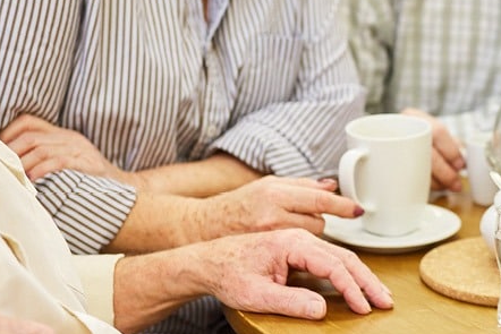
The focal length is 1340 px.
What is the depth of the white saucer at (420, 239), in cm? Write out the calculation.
Endpoints: (323, 236), (461, 221)
True size ≈ 16.7 cm
Size in pixels = √((461 - 323)² + (236 - 221)²) = 139 px
Depth = focal length × true size / size in pixels = 1340 × 16.7 / 139 = 161.0 cm
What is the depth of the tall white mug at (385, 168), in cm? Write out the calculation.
Endpoints: (385, 114), (385, 236)
True size ≈ 14.4 cm
Size in pixels = 236 - 114 = 122 px
Depth = focal length × true size / size in pixels = 1340 × 14.4 / 122 = 158.2 cm
